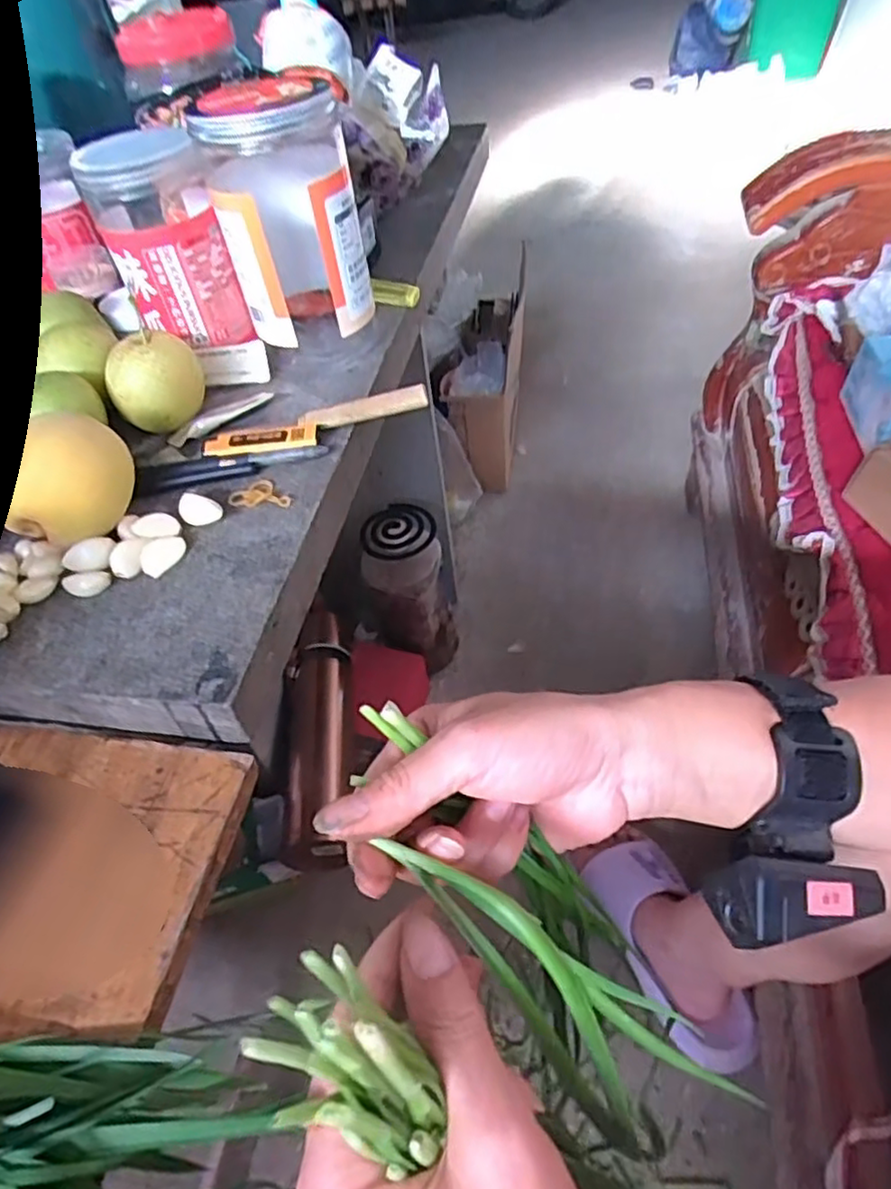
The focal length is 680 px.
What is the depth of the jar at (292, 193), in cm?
49.2
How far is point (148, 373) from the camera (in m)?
0.450
